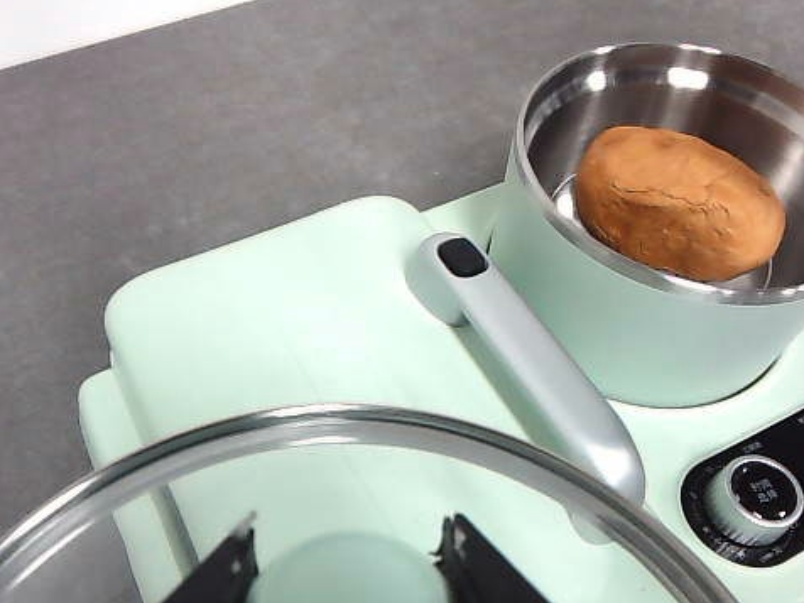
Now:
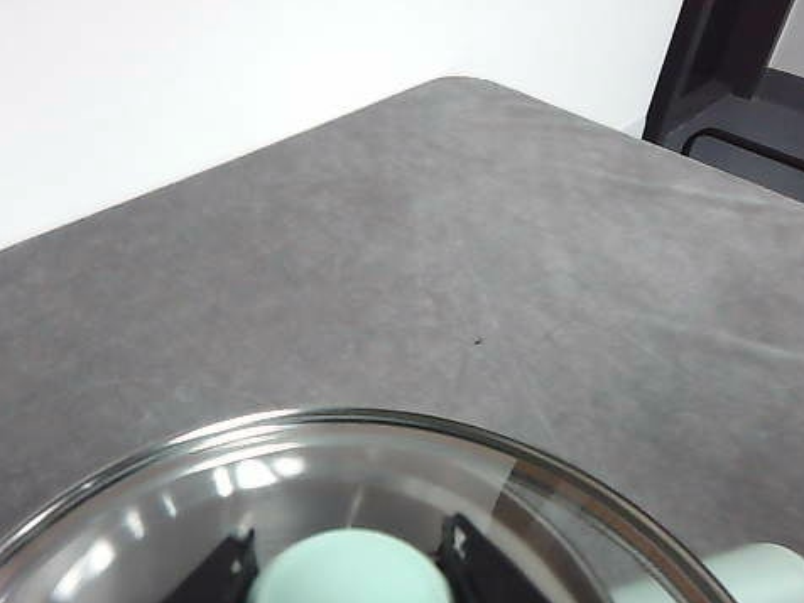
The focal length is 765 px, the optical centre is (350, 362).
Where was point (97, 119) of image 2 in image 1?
out of view
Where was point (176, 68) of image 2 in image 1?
out of view
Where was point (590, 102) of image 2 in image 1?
out of view
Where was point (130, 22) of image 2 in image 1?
out of view
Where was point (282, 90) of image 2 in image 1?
out of view
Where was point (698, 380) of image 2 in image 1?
out of view
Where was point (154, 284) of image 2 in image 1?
out of view
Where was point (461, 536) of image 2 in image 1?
on the gripper
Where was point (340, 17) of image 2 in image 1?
out of view
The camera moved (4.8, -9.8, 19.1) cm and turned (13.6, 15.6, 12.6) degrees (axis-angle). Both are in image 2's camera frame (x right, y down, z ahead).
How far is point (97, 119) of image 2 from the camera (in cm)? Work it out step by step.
In image 1: out of view, so can't triangulate
Depth by eye ≈ 54.5 cm
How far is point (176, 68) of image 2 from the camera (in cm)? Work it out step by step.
In image 1: out of view, so can't triangulate
Depth by eye ≈ 57.3 cm
